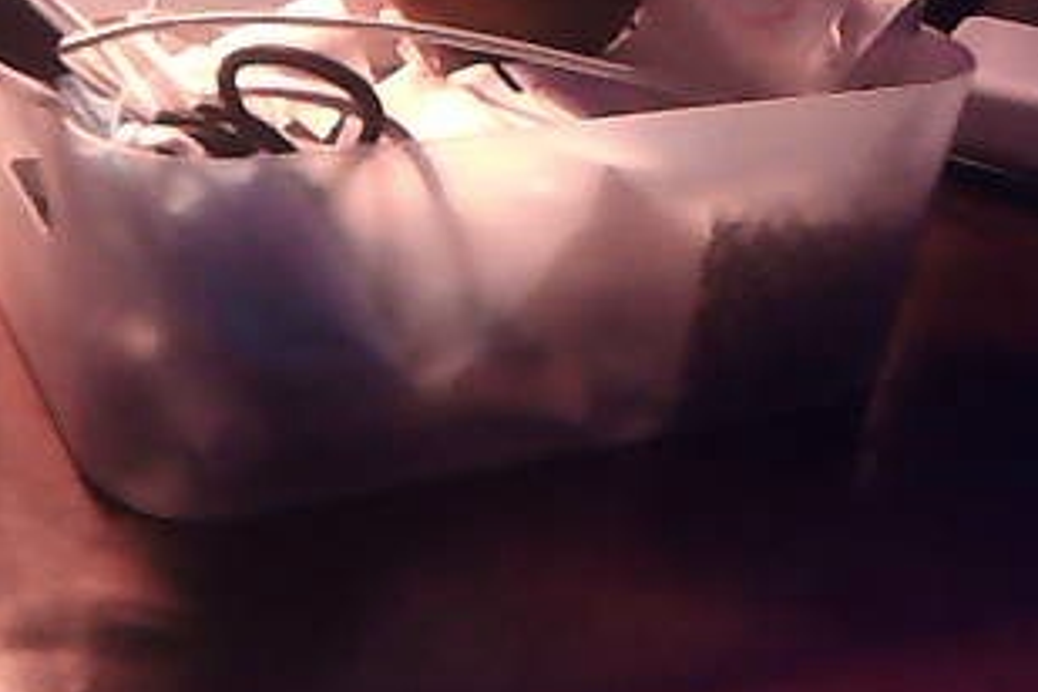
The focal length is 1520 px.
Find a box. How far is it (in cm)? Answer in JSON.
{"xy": [263, 330], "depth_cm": 31.1}
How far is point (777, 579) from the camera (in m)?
0.33
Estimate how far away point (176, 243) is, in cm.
29.6
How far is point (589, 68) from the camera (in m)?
0.36
